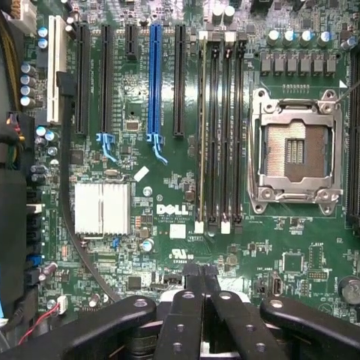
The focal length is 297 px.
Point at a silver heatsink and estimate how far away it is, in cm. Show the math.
Position in the image: (103, 208)
Edge pixels: (75, 208), (130, 208)
Apparent size = 130 − 75 = 55 px
Actual size ≈ 4.6 cm
Depth = focal length × actual size / apparent size = 297 × 4.6 / 55 = 24.8 cm
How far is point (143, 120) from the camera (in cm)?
24.9
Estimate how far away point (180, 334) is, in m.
0.080
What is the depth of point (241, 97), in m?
0.242
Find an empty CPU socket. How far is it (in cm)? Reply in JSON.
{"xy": [297, 146], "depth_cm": 24.3}
